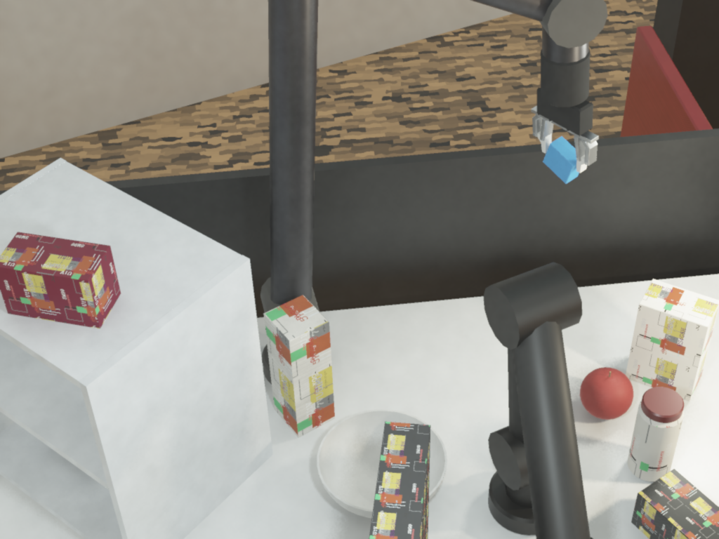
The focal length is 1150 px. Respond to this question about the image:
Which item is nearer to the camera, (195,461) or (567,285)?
(567,285)

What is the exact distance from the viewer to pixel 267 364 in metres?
1.77

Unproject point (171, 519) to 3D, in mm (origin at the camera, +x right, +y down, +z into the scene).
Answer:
(-250, 334, 1532)

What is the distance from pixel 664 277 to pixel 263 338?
72.0 centimetres

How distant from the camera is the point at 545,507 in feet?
4.32

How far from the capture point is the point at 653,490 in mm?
1534

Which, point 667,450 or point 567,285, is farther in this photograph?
point 667,450

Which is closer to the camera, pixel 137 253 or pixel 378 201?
pixel 137 253

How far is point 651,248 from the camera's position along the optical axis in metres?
1.98

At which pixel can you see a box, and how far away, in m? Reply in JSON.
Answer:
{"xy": [671, 338], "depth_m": 1.680}

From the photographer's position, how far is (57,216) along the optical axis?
1.50 metres

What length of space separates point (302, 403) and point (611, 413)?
451mm

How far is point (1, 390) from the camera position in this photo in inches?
60.03

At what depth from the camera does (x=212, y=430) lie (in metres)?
1.52

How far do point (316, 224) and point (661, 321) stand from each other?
0.56 m

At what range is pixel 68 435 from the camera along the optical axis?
146.4 centimetres

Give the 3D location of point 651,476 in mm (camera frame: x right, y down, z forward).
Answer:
(411, 292, 1614)

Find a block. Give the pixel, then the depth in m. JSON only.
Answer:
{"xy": [562, 159], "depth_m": 1.635}

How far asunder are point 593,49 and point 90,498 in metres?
3.05
